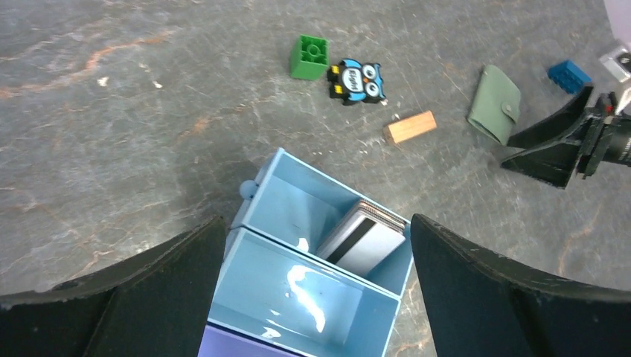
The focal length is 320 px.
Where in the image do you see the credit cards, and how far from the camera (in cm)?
(364, 241), 31.9 cm

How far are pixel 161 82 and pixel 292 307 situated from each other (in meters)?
0.267

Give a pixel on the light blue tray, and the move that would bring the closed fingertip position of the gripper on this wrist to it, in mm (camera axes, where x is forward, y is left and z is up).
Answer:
[298, 201], offset (205, 23, -6)

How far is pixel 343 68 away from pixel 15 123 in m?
0.323

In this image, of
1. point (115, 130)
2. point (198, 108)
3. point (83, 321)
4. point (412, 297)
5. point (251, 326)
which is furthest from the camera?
point (412, 297)

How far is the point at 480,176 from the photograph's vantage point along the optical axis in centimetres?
46.4

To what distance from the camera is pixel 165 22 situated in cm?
33.6

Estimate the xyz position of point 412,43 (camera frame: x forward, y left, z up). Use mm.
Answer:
(457, -131, 194)

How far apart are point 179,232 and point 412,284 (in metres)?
0.275

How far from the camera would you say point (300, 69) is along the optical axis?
35.8 centimetres

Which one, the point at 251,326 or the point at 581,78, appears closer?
the point at 251,326

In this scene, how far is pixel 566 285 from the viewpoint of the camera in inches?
2.69

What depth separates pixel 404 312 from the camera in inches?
15.18

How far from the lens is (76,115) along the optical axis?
11.58 inches

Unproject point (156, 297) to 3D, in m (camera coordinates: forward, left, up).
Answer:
(0.085, 0.044, -0.032)

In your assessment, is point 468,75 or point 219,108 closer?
point 219,108

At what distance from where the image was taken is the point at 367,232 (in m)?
0.312

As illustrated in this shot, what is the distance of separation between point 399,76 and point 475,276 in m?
0.396

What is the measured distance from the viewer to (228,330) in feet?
0.815
